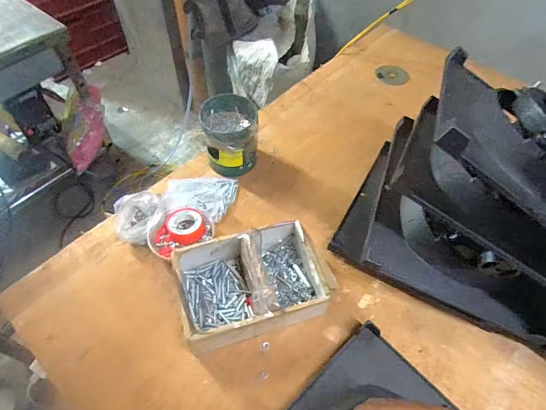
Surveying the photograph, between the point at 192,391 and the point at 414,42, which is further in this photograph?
the point at 414,42

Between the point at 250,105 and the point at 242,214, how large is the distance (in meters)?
0.214

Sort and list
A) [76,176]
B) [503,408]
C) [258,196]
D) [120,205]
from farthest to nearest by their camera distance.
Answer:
1. [76,176]
2. [258,196]
3. [120,205]
4. [503,408]

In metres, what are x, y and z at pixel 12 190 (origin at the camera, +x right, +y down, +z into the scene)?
(-1.080, -0.059, 1.468)

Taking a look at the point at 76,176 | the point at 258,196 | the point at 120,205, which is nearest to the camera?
the point at 120,205

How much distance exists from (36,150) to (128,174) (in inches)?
16.06

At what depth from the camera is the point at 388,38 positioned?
1.045 m

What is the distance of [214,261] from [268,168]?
0.812ft

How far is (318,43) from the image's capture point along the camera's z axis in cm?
128.2

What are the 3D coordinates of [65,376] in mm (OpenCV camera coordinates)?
(-314, 259, 539)

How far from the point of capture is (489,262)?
1.576ft

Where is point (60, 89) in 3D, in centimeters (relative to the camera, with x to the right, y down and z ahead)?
(-124.5, -67.5, 208.1)

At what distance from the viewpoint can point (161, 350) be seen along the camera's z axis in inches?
21.55

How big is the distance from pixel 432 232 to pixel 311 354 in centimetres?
26.2

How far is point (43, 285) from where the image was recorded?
0.604 metres

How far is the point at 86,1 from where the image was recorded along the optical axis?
6.971ft

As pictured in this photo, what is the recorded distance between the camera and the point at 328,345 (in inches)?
22.11

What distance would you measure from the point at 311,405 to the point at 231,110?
54.2 centimetres

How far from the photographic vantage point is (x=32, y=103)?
4.627ft

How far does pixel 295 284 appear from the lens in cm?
60.2

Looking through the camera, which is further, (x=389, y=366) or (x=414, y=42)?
(x=414, y=42)

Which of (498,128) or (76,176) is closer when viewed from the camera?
(498,128)

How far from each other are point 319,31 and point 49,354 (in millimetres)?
1218
